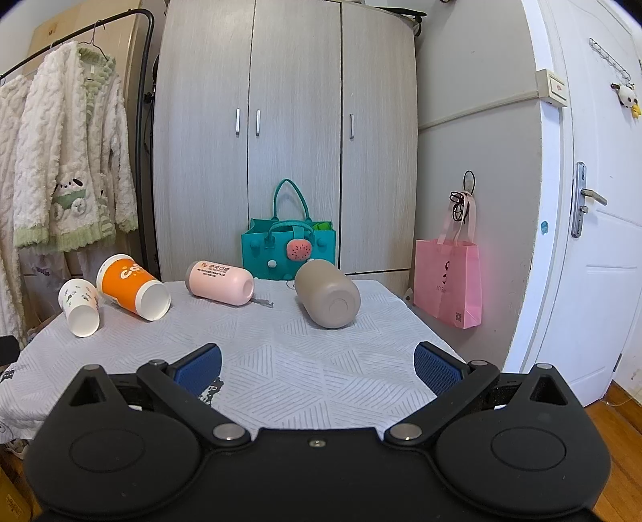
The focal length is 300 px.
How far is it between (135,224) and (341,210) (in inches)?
30.97

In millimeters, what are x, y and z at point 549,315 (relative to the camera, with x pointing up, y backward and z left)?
(-110, -706, -706)

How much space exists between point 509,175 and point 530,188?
0.095m

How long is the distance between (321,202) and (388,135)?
0.407 metres

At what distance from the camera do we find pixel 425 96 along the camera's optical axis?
3.524 ft

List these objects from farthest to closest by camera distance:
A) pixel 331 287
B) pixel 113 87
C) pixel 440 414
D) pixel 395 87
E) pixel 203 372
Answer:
pixel 395 87 > pixel 113 87 > pixel 331 287 > pixel 203 372 > pixel 440 414

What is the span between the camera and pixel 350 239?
1.212m

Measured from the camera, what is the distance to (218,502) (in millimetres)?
38

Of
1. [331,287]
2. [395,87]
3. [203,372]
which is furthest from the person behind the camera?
[395,87]

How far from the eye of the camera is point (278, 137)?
3.293ft

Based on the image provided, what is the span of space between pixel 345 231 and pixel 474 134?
0.635 m

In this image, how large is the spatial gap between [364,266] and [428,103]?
2.558 ft

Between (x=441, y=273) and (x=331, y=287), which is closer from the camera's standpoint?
(x=331, y=287)

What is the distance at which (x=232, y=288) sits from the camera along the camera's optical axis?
45.3cm

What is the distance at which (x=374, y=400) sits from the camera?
0.272 meters

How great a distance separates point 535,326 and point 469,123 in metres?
0.705

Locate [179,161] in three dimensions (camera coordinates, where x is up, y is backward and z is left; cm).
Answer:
(42.4, -93.0, 49.8)

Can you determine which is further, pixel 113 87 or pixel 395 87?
pixel 395 87

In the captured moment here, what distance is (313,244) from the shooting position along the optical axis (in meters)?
0.944

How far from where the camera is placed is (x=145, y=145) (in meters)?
1.097

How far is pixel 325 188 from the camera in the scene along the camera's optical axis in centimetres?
111.4

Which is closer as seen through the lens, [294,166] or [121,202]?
[121,202]

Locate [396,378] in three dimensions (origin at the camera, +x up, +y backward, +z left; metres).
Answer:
(-0.108, -0.304, -0.085)
